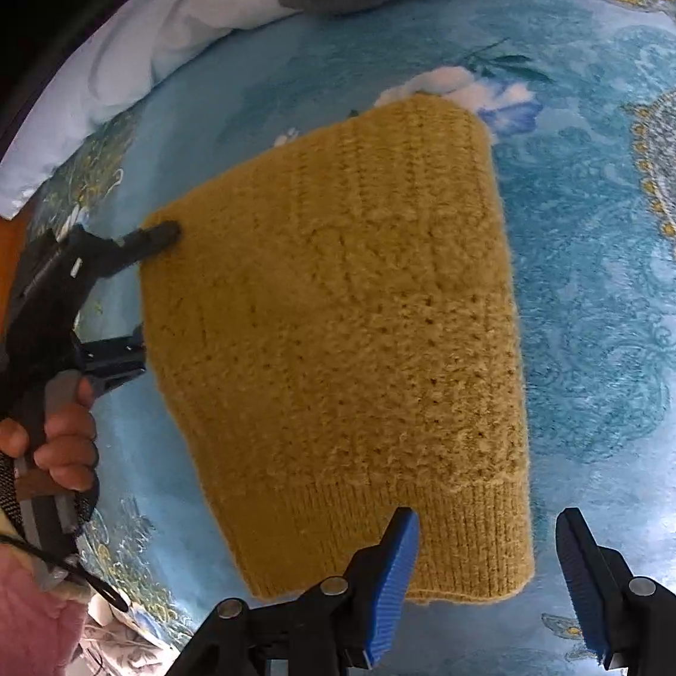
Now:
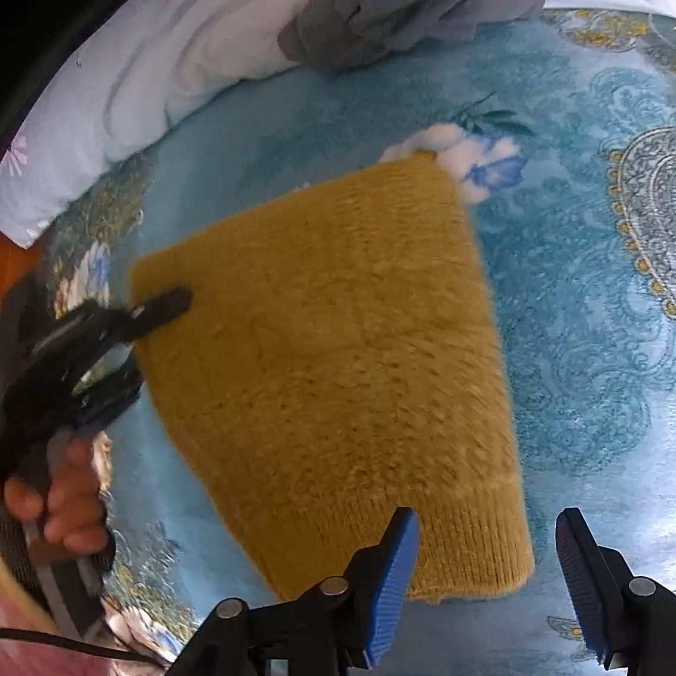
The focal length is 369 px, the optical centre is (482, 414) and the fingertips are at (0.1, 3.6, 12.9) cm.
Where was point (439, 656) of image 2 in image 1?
[430, 654]
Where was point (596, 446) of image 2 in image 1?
[608, 430]
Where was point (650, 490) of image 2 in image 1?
[663, 481]
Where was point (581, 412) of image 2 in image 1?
[593, 390]
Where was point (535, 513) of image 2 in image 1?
[535, 502]
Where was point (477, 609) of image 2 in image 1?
[468, 608]
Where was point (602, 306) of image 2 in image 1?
[622, 271]
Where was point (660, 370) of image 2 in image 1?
out of view
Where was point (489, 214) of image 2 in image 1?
[496, 160]
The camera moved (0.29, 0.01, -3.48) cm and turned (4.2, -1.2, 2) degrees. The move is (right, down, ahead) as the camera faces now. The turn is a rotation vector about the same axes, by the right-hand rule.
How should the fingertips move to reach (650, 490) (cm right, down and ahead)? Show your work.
Match in image 1: (663, 481)
Lens distortion: too large to triangulate
Estimated depth ~ 25.1 cm
Right of the camera ~ 12.5 cm
Down from the camera ~ 5.7 cm
Offset = (right, down, depth) - fingertips = (12.5, 5.7, 25.1) - (0.1, 3.6, 12.9) = (12.4, 2.1, 12.2) cm
Between the fingers? no
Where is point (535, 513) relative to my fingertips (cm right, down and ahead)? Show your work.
Match in image 1: (535, 502)
Lens distortion: small
Without the rotation = (535, 502) rotated by (-4.2, 1.2, -2) degrees = (548, 529)
Disparity in y = 529 - 513 = 16 px
Pixels from centre = 529 - 414 = 115 px
Depth = (focal length * move down - pixels from centre * move ahead) / disparity = (369 * 0.01 - 115 * (-3.48)) / 16 = (3.69 - (-400.2)) / 16 = 403.89 / 16 = 25.2 cm
Right of the camera ~ 3.7 cm
Down from the camera ~ 7.0 cm
Offset = (right, down, depth) - fingertips = (3.7, 7.0, 25.2) - (0.1, 3.6, 12.9) = (3.6, 3.4, 12.3) cm
Between the fingers? no
